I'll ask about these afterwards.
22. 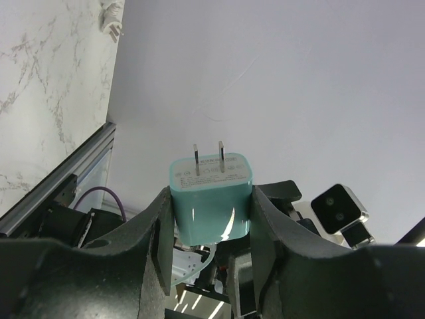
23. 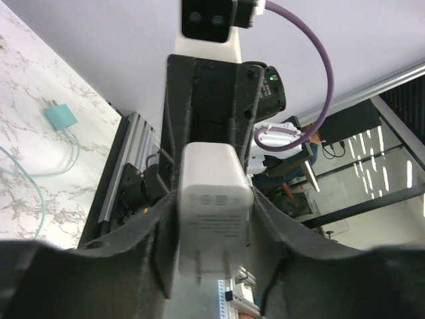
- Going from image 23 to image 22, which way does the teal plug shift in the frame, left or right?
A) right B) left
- A
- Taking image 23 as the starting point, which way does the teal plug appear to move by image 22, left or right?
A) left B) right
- B
